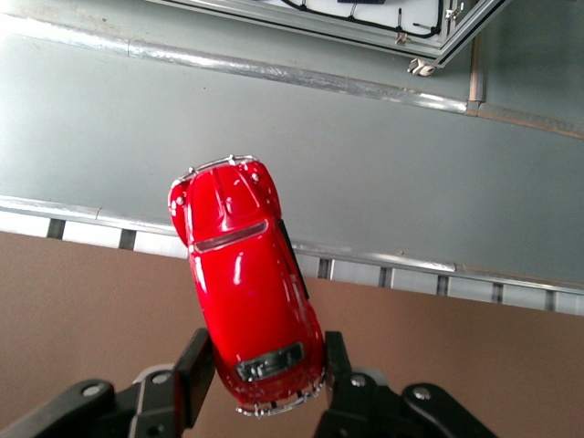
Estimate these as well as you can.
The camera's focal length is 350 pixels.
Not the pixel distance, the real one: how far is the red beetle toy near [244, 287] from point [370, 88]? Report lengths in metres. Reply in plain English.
It comes to 1.041 m.
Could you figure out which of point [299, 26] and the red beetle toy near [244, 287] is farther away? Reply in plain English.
Point [299, 26] is deeper.
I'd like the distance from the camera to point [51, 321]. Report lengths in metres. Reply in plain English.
Close to 0.195 m.
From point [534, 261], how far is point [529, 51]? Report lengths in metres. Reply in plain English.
Looks like 0.682 m.
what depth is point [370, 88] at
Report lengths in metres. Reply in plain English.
Maybe 1.050 m.
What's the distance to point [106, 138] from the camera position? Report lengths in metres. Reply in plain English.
Looks like 0.938 m.
